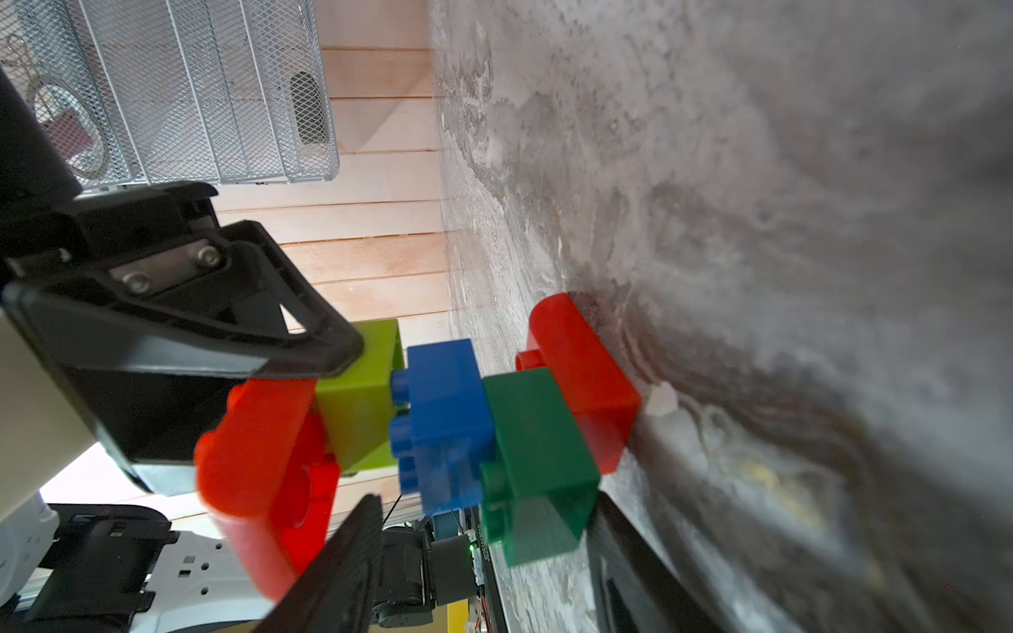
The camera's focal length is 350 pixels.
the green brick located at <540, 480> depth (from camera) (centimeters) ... 7.2
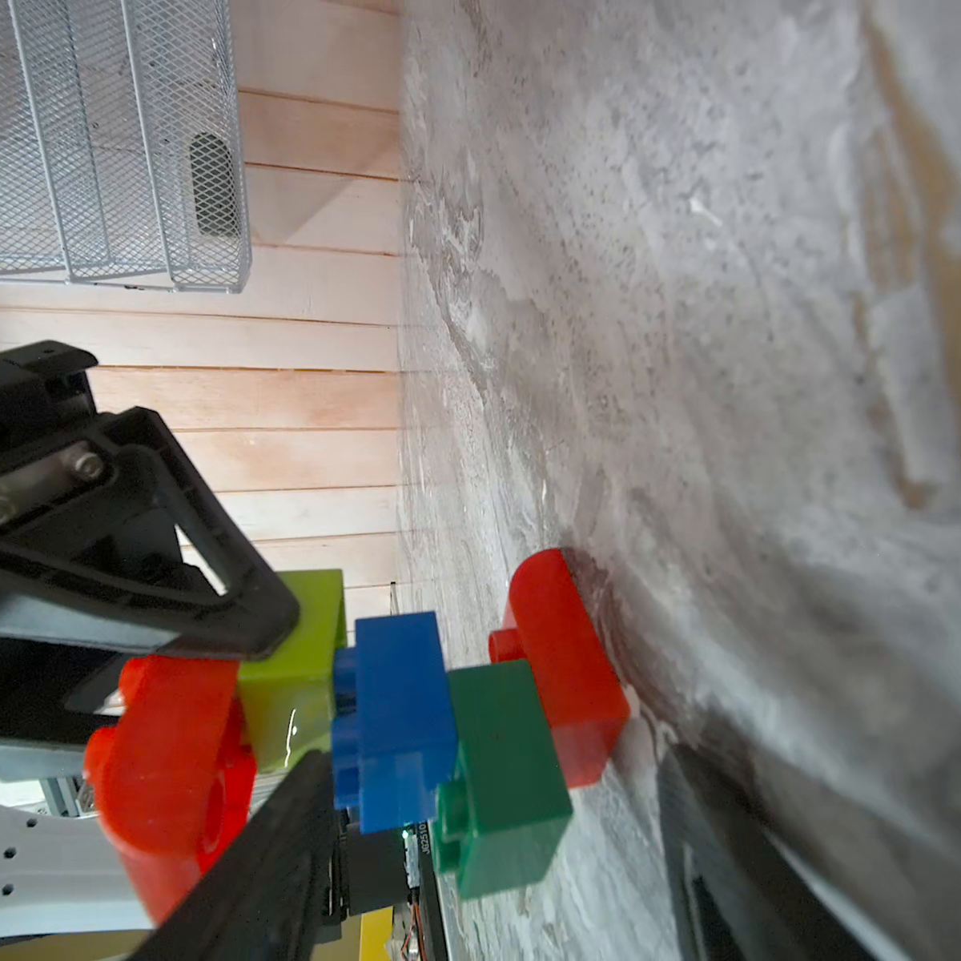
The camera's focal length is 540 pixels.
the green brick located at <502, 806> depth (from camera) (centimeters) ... 9.7
